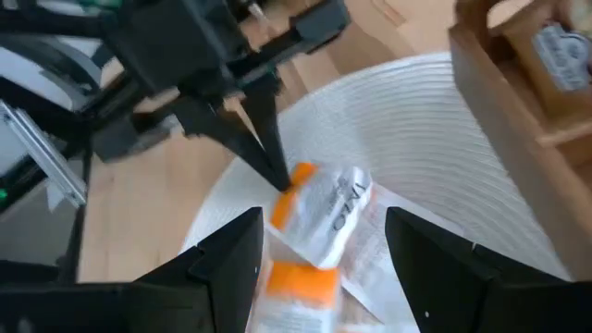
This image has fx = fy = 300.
Along the gripper's pointing direction, the held packet @ (324, 208) lies ahead of the fingertips by 3.5in.
